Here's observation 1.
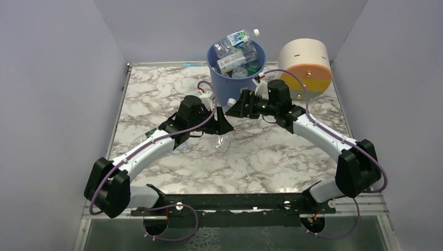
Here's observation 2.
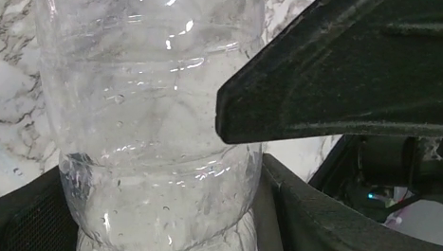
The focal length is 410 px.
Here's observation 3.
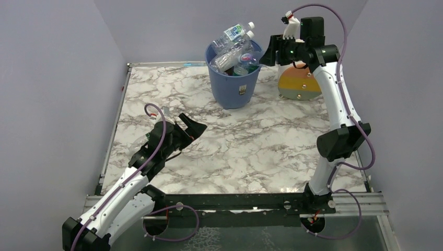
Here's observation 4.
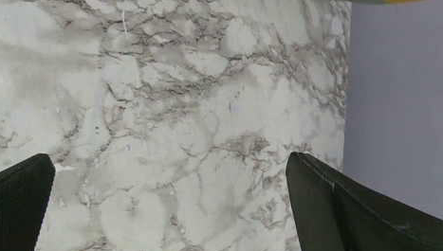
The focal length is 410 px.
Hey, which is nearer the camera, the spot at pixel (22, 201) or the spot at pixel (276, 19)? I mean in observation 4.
The spot at pixel (22, 201)
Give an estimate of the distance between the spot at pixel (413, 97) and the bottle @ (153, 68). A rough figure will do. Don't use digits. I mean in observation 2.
Six centimetres
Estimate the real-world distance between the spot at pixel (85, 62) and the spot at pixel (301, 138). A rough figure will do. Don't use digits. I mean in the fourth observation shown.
Forty-one centimetres
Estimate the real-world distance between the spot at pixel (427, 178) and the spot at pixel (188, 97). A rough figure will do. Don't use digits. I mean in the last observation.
Fifty-four centimetres
